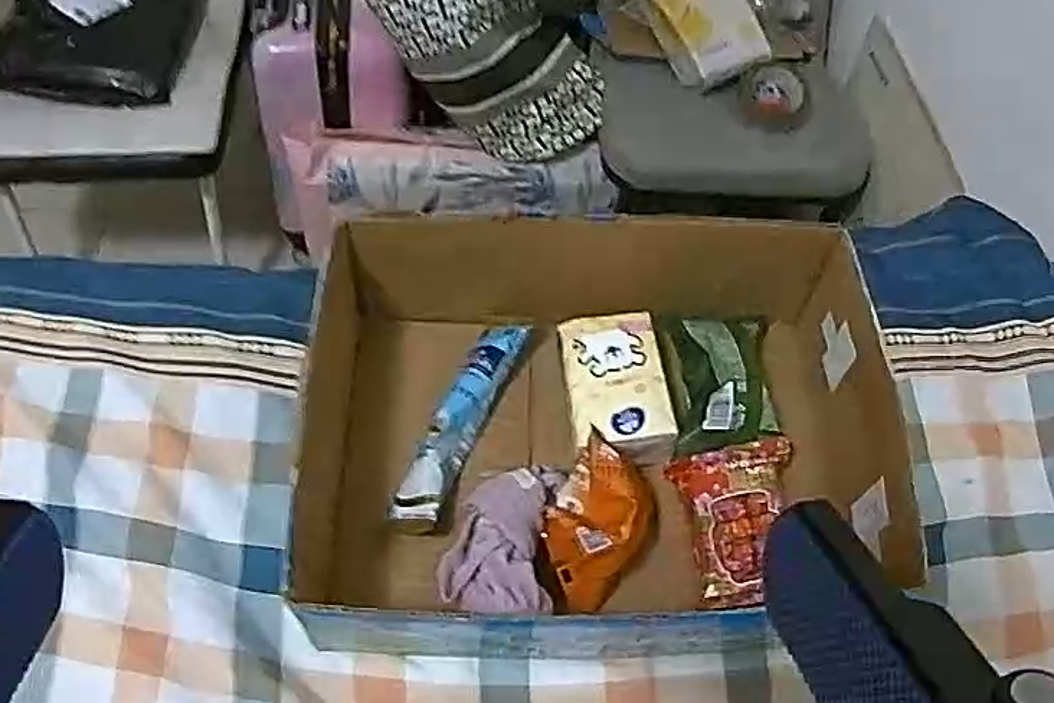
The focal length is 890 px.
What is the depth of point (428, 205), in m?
1.256
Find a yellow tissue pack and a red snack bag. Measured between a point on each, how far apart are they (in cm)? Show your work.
Yellow tissue pack: pixel (614, 385), depth ~ 53.4 cm
Red snack bag: pixel (733, 519), depth ~ 48.2 cm
Offset across the image ~ 10.0 cm
Depth offset = 53.4 - 48.2 = 5.2 cm
Straight-line distance = sqrt(offset across the image**2 + depth offset**2) = sqrt(10.0**2 + 5.2**2) = 11.3 cm
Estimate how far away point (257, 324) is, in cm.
61.7
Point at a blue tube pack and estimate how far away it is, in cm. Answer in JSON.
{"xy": [462, 425], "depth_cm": 54.5}
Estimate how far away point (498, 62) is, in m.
1.133
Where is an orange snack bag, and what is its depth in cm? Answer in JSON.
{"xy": [596, 529], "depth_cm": 46.5}
